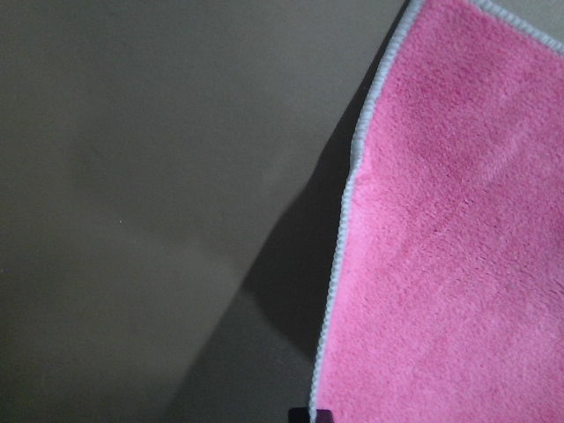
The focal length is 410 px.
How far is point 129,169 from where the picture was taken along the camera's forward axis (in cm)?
21.1

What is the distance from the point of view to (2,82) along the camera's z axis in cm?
20.2

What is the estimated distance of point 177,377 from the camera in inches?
8.95

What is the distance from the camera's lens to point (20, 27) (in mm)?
199

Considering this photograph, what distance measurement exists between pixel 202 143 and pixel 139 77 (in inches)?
1.74

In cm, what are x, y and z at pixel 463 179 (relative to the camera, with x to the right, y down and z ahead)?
(9.4, -1.8, 21.4)

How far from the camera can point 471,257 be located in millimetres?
220

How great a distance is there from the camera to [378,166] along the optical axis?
0.21 meters

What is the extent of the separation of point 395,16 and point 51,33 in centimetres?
17.0

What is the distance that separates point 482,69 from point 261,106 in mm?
113

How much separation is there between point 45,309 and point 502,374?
0.835ft

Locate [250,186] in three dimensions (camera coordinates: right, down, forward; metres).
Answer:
(-0.017, -0.014, 0.214)

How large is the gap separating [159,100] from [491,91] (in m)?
0.17

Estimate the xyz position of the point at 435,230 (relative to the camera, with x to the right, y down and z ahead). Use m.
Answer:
(0.081, 0.009, 0.217)

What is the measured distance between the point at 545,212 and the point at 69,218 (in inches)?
9.89

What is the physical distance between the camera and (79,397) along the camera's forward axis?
0.744 ft

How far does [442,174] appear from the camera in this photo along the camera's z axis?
0.700 feet

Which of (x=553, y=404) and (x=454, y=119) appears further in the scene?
(x=553, y=404)

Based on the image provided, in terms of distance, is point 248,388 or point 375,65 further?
point 248,388

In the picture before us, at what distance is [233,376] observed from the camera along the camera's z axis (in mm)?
229
